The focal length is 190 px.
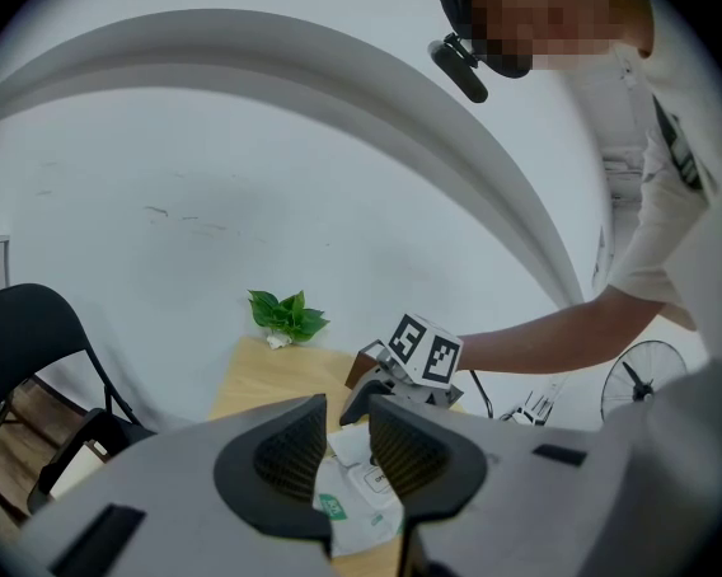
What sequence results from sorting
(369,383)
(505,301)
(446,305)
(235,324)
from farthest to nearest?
(505,301) → (446,305) → (235,324) → (369,383)

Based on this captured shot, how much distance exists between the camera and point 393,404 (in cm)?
9.2

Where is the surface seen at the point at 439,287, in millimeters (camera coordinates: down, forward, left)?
(-4, 662, -279)

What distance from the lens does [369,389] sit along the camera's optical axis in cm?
27.5

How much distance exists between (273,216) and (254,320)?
27.1cm

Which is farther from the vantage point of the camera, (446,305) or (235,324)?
(446,305)

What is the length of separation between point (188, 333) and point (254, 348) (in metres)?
0.227

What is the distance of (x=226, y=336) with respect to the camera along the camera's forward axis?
1.505 ft

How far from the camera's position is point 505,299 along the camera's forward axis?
2.745ft

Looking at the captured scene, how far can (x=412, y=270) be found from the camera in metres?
0.608

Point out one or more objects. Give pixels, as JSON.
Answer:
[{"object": "pack", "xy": [359, 502]}]

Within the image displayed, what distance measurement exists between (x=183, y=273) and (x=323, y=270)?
1.253 ft

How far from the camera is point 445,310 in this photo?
0.697 metres

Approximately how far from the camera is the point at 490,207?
68.0cm

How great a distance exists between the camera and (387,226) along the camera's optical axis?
0.549m

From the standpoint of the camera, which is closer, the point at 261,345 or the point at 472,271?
the point at 261,345

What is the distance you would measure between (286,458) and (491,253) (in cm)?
91.5

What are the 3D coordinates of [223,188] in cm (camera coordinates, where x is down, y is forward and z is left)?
(-25.5, 38.6, 33.9)
